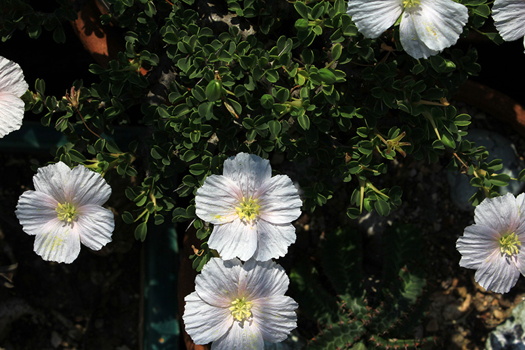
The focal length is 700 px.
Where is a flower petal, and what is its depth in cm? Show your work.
Pixel: (205, 320)
Opposite edges: (184, 306), (224, 333)
Span in pixels = sqrt((224 - 184)^2 + (333 - 306)^2) = 48 px
True span: about 1.8 cm
Distance from the camera = focal length * true span / span in pixels = 700 * 1.8 / 48 = 26.2 cm
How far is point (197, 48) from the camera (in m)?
0.27
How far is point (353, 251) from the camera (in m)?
0.33
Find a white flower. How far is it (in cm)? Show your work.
Pixel: (249, 209)
Opposite edges: (225, 161), (275, 257)
Span in pixels = sqrt((275 - 225)^2 + (257 - 161)^2) = 108 px
True span: about 4.0 cm
Distance from the camera = focal length * true span / span in pixels = 700 * 4.0 / 108 = 25.9 cm
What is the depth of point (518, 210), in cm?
26.8
